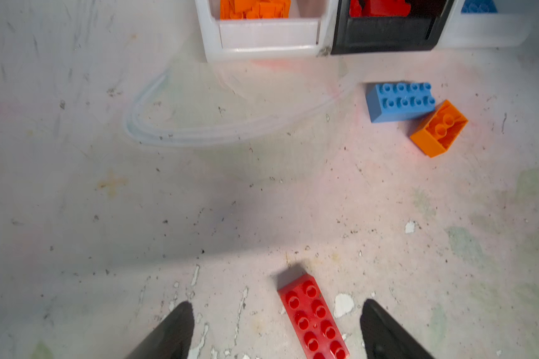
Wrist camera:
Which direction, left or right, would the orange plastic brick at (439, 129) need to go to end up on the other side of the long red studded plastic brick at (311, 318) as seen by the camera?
Left
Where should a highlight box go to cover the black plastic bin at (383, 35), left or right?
Right
